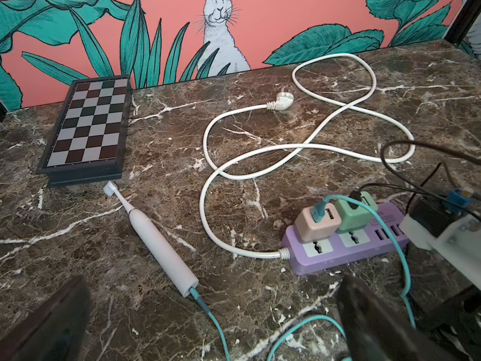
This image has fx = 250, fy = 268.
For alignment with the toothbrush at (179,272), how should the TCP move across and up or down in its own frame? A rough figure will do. Move the gripper 4 cm left and 18 cm down.
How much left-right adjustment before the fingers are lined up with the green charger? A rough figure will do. 17 cm right, roughly.
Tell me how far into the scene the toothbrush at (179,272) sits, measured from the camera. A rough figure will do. Depth: 31 cm.
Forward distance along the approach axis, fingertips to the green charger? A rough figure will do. About 16 cm.
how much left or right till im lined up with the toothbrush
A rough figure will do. 4 cm left to line up with the toothbrush.
